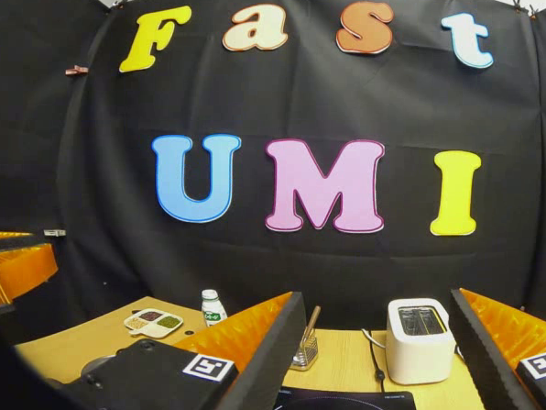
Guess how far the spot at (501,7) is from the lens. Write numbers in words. Seventy-six centimetres
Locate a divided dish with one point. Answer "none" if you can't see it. (154,322)
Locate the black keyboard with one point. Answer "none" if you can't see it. none
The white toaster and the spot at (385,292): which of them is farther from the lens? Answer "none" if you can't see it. The spot at (385,292)
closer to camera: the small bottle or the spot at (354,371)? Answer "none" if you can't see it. The spot at (354,371)
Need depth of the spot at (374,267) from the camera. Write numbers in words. Ninety-one centimetres
